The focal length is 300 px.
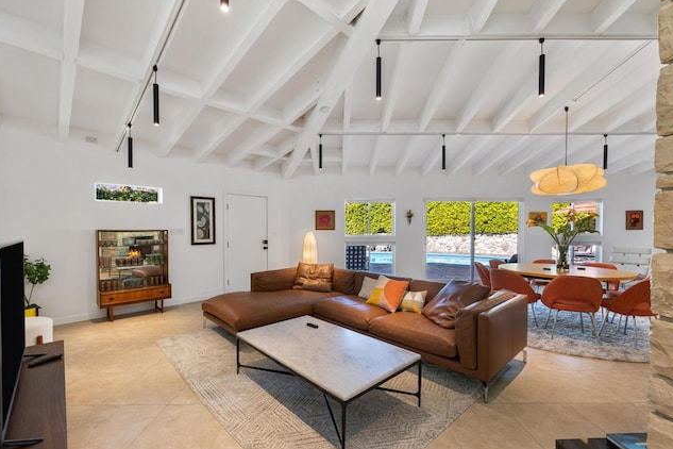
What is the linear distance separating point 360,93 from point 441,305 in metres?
2.88

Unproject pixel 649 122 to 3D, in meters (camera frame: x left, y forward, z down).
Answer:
(-4.98, 4.76, -1.62)

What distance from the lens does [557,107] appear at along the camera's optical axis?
3.96 m

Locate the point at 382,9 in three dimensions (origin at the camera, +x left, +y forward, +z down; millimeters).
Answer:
(-368, 2400, -1733)

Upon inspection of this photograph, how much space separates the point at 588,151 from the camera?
6.08 metres

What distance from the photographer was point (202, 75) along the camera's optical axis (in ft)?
10.6

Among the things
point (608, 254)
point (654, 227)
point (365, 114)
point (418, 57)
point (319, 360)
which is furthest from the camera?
point (608, 254)

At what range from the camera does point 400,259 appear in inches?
267

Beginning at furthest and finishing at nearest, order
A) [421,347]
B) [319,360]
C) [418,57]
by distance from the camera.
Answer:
[418,57]
[421,347]
[319,360]

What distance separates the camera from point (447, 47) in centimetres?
311

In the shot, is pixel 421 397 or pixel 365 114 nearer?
pixel 421 397

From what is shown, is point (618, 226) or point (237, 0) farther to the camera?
point (618, 226)

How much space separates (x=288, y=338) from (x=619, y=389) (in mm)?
2808

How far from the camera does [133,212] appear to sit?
4.69 m

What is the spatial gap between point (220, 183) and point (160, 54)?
318 centimetres

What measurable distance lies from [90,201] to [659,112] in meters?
5.66

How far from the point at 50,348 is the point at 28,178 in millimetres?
3183

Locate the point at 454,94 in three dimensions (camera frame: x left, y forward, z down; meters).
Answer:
(-1.59, 4.03, -1.76)

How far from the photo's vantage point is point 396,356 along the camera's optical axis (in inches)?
88.8

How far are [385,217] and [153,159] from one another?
468 cm

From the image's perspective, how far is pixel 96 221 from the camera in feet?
14.3

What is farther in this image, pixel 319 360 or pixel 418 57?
pixel 418 57

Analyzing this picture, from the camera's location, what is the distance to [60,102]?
130 inches
